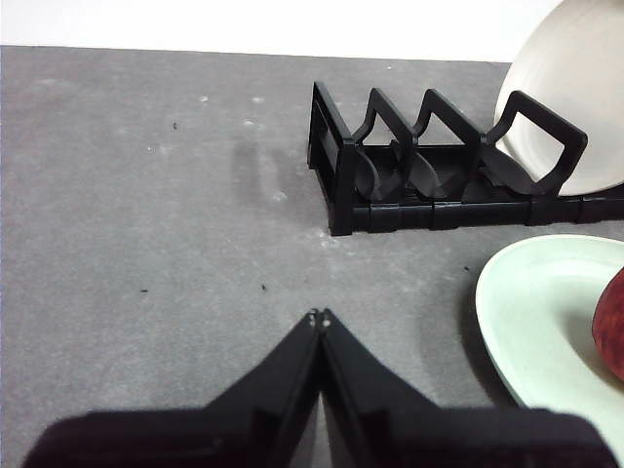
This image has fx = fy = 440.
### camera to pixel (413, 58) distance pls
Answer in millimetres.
Roughly 744mm.

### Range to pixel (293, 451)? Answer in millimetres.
87mm or so.

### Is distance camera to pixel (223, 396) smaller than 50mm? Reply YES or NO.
NO

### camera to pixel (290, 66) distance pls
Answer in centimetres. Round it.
Roughly 65cm.

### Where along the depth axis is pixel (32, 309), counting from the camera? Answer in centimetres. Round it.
25cm, roughly.

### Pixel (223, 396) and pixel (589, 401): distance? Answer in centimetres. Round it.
I get 23cm.

